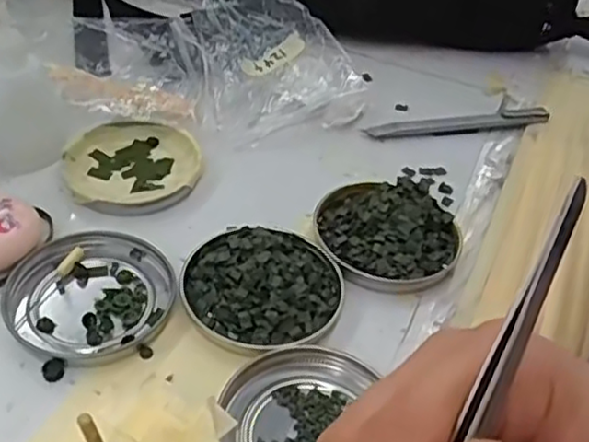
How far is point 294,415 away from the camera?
0.292 metres

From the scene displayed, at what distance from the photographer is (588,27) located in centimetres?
55.5

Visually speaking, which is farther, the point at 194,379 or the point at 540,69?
the point at 540,69

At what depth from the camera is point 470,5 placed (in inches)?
22.98

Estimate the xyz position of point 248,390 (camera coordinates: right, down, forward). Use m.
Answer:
(-0.020, 0.075, 0.297)

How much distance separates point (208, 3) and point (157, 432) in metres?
0.341

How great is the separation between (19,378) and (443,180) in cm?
26.5

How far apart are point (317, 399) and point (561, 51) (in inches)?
15.93

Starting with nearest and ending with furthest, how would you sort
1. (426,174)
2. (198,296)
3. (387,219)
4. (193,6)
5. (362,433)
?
(362,433)
(198,296)
(387,219)
(426,174)
(193,6)

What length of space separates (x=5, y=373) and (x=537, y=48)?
0.480 m

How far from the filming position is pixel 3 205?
33.7cm

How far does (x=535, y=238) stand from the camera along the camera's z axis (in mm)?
390

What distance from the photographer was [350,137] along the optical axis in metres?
0.445

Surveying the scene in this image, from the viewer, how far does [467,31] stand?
605mm

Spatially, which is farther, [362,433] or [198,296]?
[198,296]

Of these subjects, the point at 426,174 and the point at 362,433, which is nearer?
the point at 362,433

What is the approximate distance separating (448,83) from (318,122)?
0.134 metres

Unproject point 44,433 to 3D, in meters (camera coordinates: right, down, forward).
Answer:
(-0.102, 0.087, 0.272)

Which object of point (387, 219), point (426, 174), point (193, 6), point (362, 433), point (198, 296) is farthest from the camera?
point (193, 6)

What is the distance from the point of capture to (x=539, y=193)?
41.3 cm

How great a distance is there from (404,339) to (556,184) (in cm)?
16.2

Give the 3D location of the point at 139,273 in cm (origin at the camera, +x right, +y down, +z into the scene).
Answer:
(-7.9, 2.7, 34.4)

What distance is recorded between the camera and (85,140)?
41.0 centimetres
